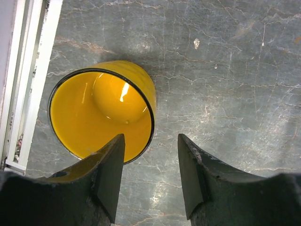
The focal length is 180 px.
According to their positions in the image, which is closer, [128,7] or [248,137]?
[128,7]

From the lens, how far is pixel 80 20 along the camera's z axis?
19.9 cm

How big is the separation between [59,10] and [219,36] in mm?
175

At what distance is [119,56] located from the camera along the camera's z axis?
0.210m

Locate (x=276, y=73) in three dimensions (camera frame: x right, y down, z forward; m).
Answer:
(0.140, -0.044, 0.207)

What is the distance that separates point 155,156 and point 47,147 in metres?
0.158

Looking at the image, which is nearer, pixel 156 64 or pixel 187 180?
pixel 187 180

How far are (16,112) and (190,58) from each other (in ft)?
0.820

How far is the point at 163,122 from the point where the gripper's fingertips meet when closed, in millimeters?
90

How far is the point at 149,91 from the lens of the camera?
15.8 centimetres

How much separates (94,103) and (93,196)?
0.167m

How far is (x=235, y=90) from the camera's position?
21.7 centimetres

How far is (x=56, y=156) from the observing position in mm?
270

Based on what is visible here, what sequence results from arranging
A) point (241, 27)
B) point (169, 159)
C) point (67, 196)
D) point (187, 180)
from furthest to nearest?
1. point (169, 159)
2. point (241, 27)
3. point (187, 180)
4. point (67, 196)

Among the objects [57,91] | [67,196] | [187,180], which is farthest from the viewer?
[57,91]

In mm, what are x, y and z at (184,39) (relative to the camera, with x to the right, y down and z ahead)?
(34, -80, 199)

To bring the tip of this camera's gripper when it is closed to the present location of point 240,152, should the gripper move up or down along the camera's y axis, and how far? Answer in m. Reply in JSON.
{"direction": "down", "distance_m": 0.035}

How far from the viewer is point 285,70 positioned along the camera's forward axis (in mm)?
204

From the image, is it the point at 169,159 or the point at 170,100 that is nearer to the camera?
the point at 170,100

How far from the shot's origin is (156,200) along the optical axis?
0.290 metres

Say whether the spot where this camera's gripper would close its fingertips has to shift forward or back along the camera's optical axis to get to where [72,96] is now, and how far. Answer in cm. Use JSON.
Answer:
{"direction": "forward", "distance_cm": 2.0}

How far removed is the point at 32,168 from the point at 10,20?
0.208 m

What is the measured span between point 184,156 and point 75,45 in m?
0.179

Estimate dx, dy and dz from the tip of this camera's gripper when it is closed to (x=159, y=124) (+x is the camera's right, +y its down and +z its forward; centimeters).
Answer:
(1.0, -0.4, 9.0)

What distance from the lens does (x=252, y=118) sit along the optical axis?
0.228 metres

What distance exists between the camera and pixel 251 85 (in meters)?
0.213

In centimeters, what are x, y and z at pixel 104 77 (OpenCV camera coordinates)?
(-5.7, -4.1, 21.5)
